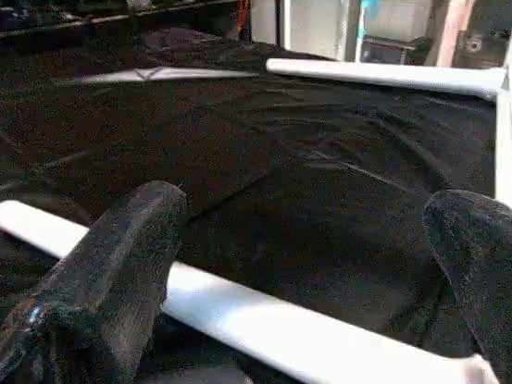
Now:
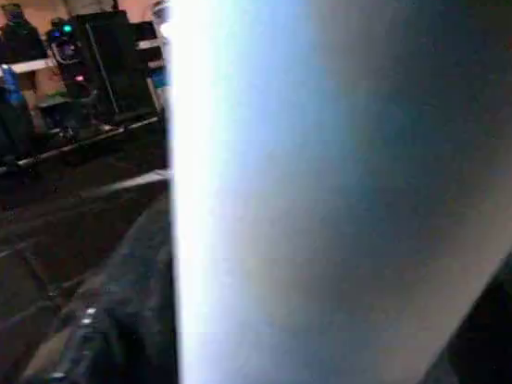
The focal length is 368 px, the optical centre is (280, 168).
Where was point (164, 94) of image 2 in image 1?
out of view
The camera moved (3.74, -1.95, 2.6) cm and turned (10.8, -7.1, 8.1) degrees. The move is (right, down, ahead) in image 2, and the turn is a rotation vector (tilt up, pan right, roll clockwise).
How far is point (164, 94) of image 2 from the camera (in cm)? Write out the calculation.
Same point in image 1: out of view, so can't triangulate
Estimated depth ≈ 134.9 cm
